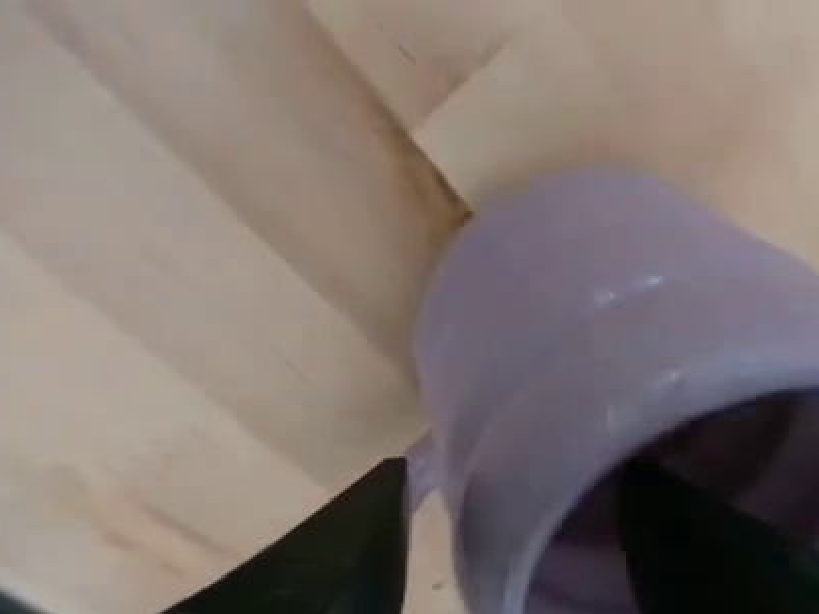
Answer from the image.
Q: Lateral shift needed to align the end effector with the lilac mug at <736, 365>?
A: 24 mm to the right
